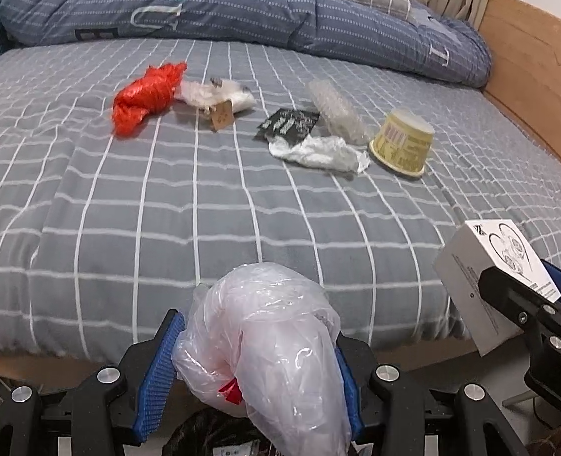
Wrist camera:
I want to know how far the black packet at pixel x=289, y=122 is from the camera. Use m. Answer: About 0.392 meters
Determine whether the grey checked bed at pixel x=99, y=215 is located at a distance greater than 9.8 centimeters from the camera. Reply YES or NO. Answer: YES
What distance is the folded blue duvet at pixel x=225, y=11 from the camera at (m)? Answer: About 0.698 meters
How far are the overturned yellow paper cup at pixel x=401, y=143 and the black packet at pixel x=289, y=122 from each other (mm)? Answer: About 148 millimeters
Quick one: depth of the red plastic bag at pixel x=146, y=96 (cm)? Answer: About 31.7 centimeters
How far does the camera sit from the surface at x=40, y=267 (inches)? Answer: About 7.2 inches
